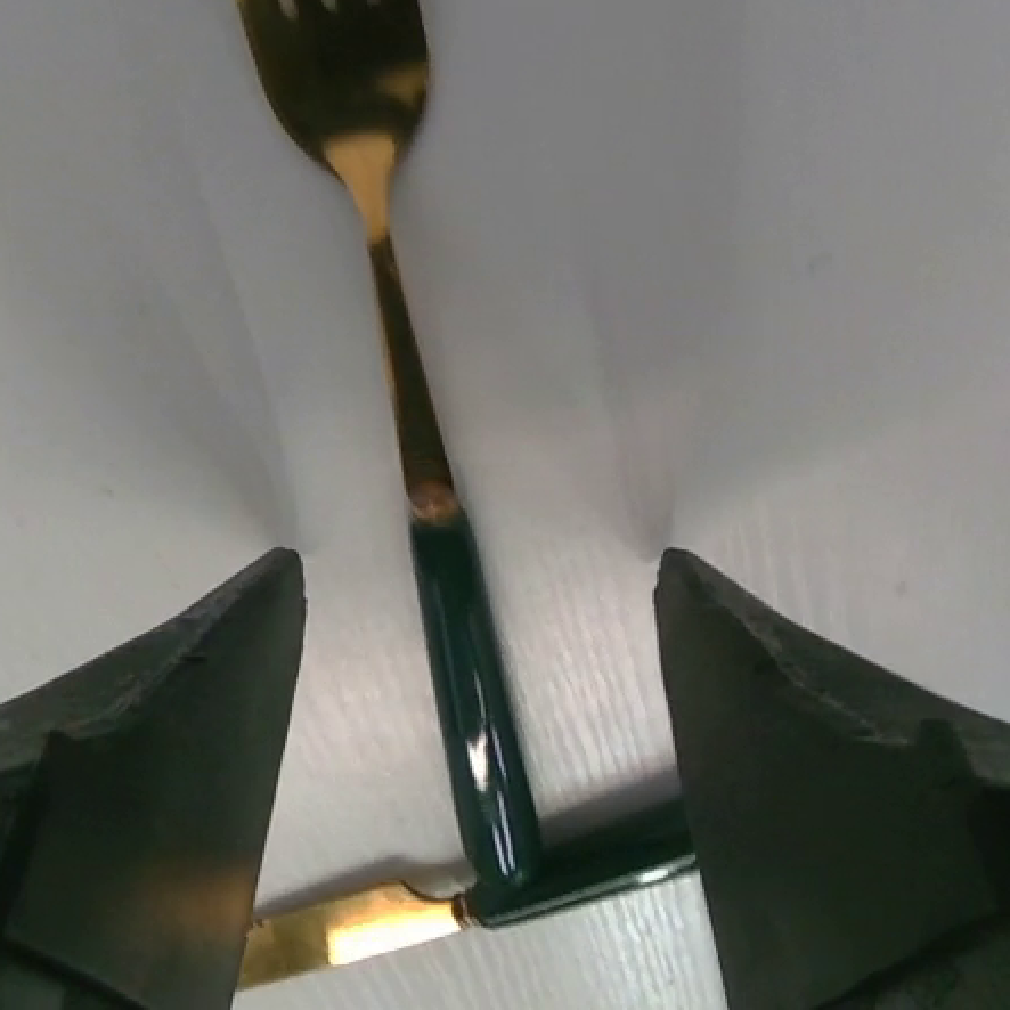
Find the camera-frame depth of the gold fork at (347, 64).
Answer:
12.2 cm
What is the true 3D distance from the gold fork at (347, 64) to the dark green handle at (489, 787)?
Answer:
12.9 cm
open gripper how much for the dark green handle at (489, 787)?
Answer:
1.3 cm
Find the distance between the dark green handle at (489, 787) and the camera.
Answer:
17.1 cm
